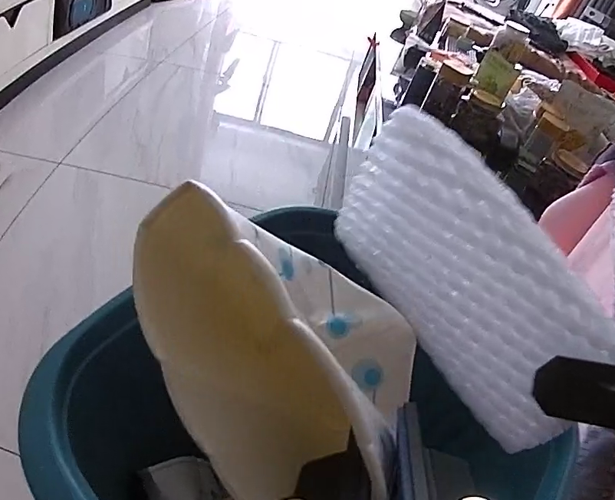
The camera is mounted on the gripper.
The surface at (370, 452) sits 0.1 metres from the camera.
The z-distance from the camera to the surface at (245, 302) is 0.1 metres.
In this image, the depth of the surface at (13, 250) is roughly 1.0 metres.
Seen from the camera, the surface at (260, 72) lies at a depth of 2.0 metres.
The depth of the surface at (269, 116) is 1.7 metres.
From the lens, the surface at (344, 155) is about 1.6 metres away.
